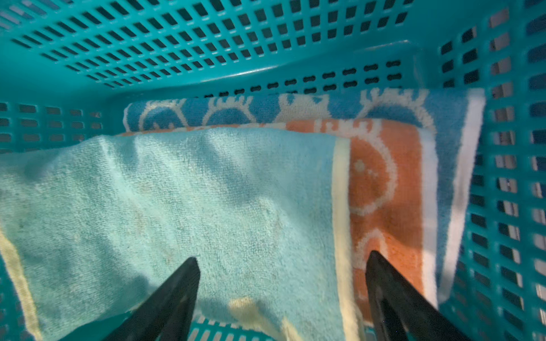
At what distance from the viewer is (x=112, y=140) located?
0.450 feet

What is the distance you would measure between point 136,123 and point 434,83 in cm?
23.2

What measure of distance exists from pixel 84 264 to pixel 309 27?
22.6 centimetres

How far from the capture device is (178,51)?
0.136 metres

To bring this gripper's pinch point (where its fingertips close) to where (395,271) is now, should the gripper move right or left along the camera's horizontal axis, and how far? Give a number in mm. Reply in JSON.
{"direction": "right", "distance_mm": 52}

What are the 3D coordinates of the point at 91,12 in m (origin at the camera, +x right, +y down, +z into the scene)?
(-0.100, -0.075, 0.104)

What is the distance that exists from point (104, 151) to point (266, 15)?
0.451 feet

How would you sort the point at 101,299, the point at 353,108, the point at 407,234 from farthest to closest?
the point at 101,299 > the point at 353,108 > the point at 407,234

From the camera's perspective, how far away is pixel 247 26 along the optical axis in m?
0.117

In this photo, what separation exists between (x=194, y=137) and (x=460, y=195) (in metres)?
0.157

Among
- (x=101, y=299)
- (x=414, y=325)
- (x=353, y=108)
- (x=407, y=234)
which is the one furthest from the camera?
(x=101, y=299)

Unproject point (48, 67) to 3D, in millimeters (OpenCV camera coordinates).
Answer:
(-167, -63, 141)

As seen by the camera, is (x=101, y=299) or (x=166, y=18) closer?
(x=166, y=18)

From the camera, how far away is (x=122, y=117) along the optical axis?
190mm

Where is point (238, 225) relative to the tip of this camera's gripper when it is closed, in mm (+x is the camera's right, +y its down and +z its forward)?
(-22, -11, 29)

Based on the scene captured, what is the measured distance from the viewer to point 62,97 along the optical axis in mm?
159

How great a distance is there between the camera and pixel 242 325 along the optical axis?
0.448 feet

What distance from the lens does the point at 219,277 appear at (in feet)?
0.424

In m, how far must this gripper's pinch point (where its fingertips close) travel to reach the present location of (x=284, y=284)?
0.033

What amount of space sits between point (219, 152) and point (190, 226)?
0.179ft

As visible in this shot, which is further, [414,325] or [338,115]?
[338,115]

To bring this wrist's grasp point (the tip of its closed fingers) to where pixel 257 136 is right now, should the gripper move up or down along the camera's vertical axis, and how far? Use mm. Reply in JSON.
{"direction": "up", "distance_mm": 63}

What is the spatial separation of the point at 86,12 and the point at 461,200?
0.230m

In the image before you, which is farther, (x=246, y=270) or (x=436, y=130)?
(x=246, y=270)

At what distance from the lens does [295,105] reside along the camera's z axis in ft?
0.451

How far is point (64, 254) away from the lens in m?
0.141

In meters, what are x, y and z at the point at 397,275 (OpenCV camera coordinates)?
(0.050, 0.044, 0.077)
